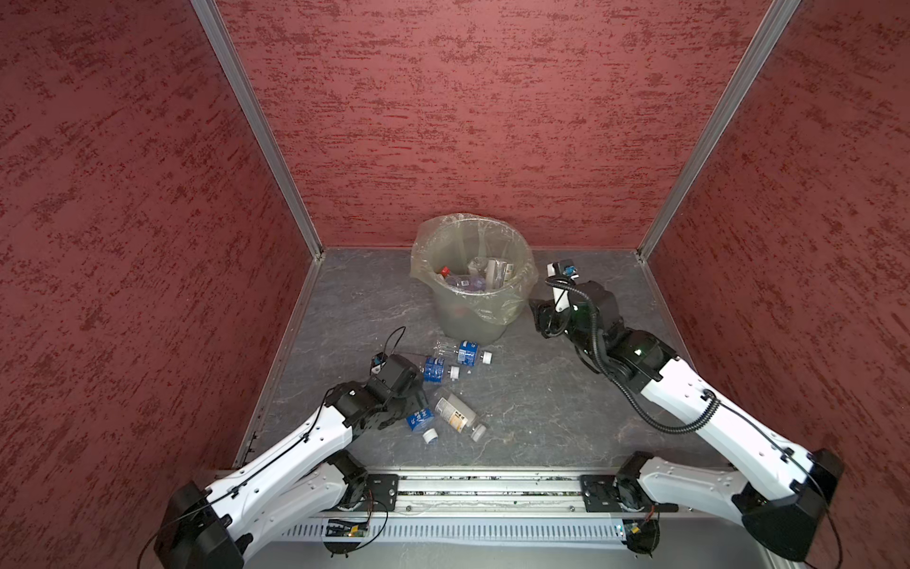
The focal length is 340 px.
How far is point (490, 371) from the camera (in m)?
0.949
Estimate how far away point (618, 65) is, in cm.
79.9
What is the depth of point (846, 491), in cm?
60.7
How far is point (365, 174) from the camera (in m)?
1.039
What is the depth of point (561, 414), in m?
0.874
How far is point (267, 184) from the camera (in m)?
0.982
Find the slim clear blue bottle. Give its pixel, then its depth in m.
(477, 283), 0.958 m
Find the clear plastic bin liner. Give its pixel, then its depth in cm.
(448, 239), 93.9 cm
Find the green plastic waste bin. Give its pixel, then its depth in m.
(457, 258), 1.004 m
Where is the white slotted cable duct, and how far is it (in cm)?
(329, 530), 74.4 cm
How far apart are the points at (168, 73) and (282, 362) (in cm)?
72.2
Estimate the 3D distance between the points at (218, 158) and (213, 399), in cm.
54.5
